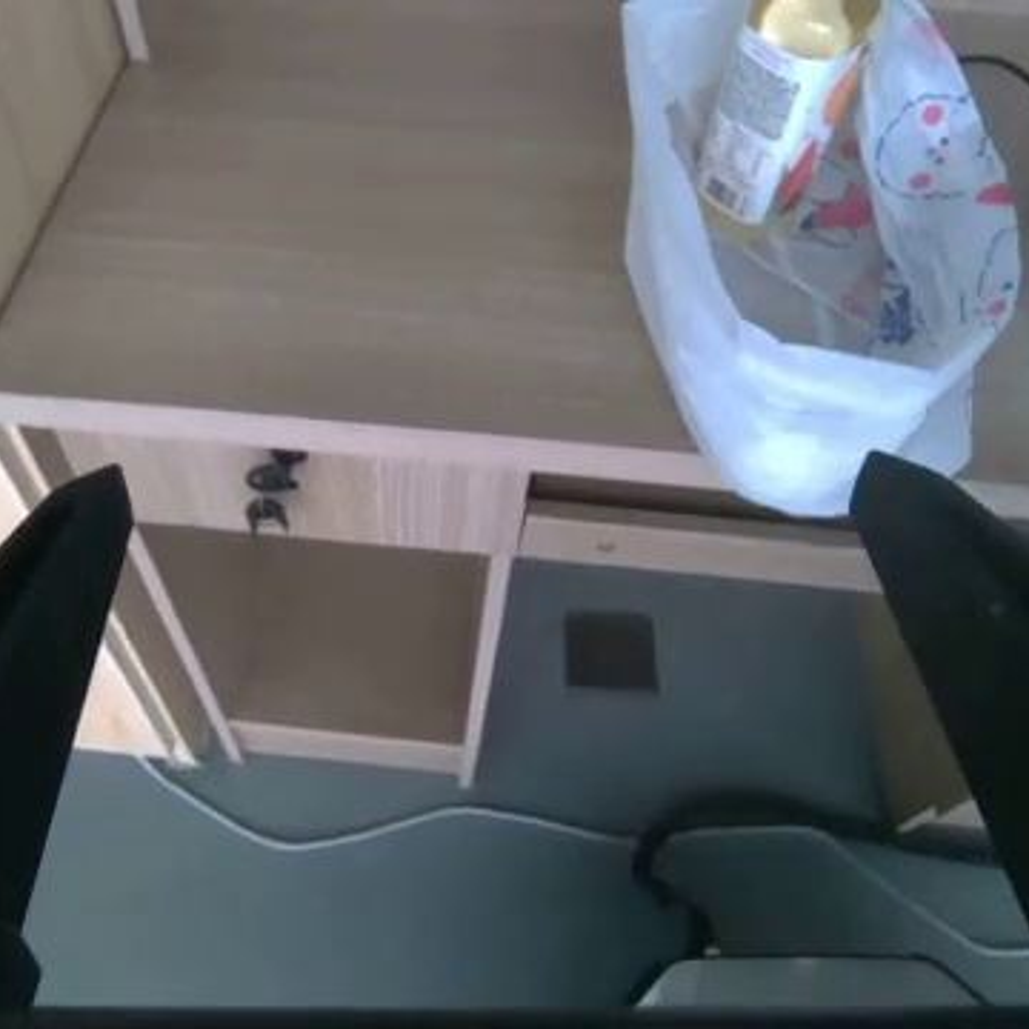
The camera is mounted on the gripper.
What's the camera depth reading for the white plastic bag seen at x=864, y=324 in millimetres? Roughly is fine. 541 millimetres.
